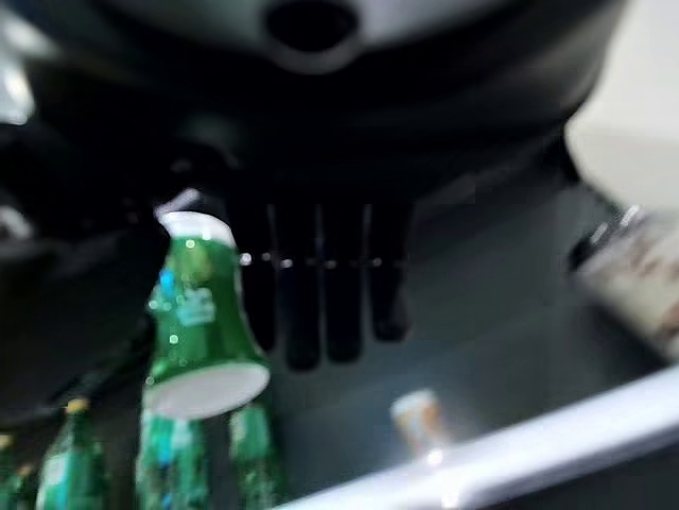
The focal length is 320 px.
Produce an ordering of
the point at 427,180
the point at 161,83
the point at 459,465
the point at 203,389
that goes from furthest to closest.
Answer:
the point at 459,465 > the point at 203,389 > the point at 427,180 > the point at 161,83

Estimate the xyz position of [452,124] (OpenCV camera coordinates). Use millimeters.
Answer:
(19, -23, 52)

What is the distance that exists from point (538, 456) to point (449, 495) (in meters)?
0.040

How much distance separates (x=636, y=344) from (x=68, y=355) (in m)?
0.430

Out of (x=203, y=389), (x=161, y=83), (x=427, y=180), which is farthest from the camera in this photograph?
(x=203, y=389)

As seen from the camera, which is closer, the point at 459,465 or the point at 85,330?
the point at 85,330

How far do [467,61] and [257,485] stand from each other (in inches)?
16.64

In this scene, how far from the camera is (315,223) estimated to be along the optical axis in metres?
0.093

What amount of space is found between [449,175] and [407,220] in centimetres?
3.5

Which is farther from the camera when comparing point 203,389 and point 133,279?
point 203,389

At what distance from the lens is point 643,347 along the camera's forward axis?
0.307 meters

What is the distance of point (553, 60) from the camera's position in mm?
45

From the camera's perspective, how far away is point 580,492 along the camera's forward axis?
0.114 metres

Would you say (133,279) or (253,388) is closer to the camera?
(133,279)

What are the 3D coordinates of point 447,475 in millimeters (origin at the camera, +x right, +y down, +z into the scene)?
(49, 94, 144)

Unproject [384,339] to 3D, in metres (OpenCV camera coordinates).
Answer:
(0.017, 0.028, 0.120)

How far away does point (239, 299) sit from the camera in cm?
12.5

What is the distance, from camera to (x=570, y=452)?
0.399ft

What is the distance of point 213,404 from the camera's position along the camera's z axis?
117 millimetres

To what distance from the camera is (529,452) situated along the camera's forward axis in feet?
0.433

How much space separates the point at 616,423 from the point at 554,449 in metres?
0.026

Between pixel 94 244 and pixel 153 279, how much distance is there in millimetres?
16

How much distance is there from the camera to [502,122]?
53mm
